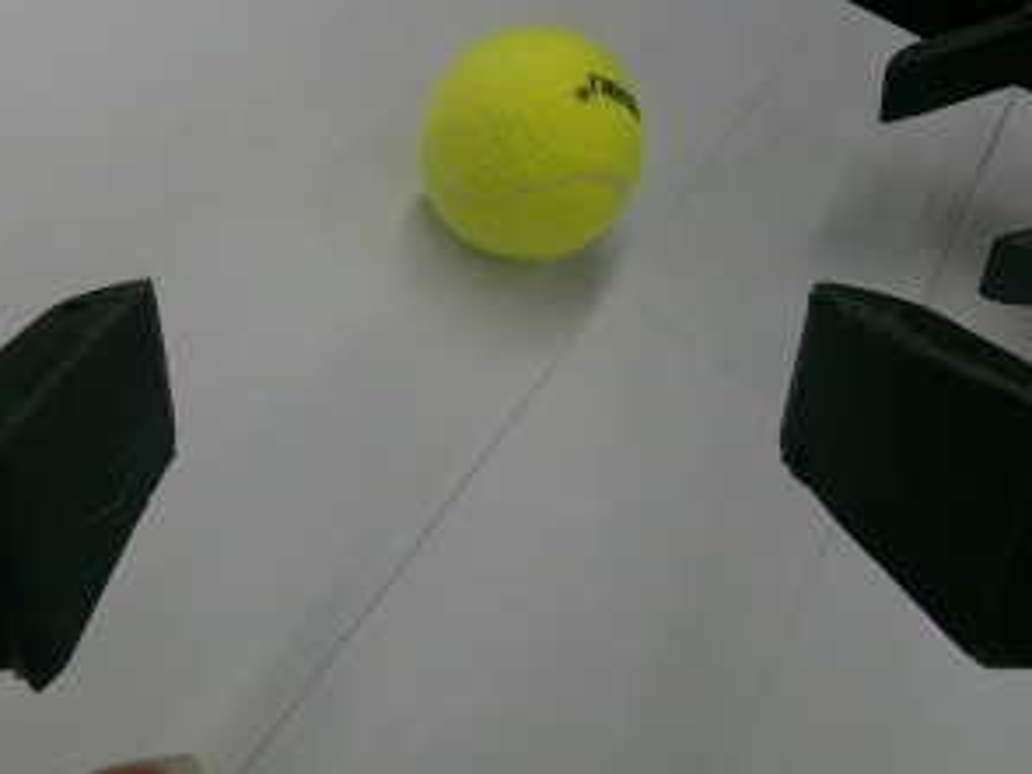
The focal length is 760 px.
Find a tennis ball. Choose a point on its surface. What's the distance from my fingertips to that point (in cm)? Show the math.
Where the fingertips would meet: at (463, 356), depth ≈ 10.8 cm
Tennis ball: at (529, 120), depth ≈ 19.7 cm
Forward = object depth - fingertip depth = 19.7 - 10.8 = 8.9 cm
Right of the fingertips ≈ 2.1 cm
Down from the fingertips ≈ -6.5 cm
Distance = √(forward² + right² + down²) = √(8.9² + 2.1² + (-6.5)²) = 11.2 cm
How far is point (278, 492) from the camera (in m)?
0.19
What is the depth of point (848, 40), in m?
0.36
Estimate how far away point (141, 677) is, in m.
0.17
